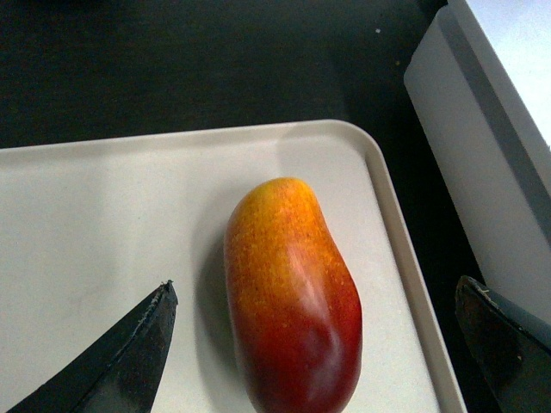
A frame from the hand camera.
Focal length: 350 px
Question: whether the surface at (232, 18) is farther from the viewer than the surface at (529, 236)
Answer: Yes

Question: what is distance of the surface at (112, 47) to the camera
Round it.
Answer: ~27cm

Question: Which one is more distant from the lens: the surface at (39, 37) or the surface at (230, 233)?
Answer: The surface at (39, 37)

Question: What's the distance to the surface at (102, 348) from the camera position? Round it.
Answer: ~7cm

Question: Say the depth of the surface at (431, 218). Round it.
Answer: ~22cm

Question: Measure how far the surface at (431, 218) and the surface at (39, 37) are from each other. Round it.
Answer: ~33cm

